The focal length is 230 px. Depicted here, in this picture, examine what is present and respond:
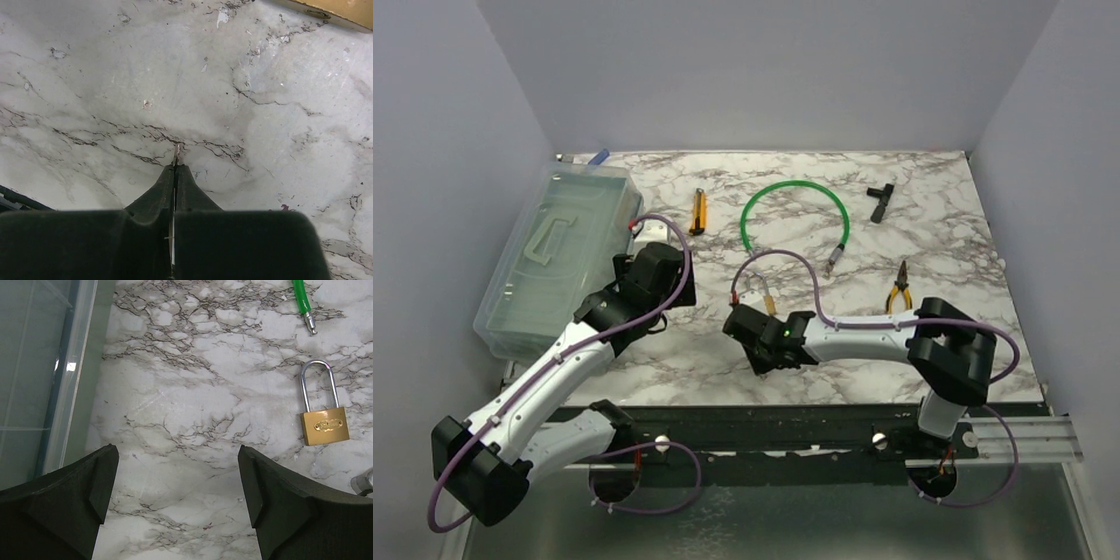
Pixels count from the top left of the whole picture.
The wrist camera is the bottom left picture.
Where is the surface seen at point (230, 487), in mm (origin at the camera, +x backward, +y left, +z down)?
(-310, -58, 87)

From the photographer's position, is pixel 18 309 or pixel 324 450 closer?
pixel 18 309

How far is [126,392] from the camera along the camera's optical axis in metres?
0.312

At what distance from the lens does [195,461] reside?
0.310m

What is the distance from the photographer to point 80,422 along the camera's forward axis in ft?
0.890

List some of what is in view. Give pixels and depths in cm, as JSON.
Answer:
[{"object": "marble table", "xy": [192, 396], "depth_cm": 31.3}, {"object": "brass padlock", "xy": [324, 426], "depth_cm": 29.8}]

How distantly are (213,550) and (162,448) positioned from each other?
155mm

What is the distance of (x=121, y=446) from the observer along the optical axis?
12.18 inches

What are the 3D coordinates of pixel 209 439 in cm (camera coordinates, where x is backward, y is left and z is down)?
(-31.2, -2.9, 2.3)

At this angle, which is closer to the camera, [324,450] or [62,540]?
[62,540]

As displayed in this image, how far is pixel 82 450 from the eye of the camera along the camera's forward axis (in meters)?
0.297

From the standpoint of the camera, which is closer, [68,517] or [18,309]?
[68,517]

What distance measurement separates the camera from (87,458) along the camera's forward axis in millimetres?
116

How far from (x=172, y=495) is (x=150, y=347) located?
0.205 metres

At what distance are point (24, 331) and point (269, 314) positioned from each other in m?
0.294

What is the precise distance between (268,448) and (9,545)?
11.66 inches

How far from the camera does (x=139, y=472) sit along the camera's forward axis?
30.9 centimetres

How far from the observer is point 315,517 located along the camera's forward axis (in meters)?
0.062
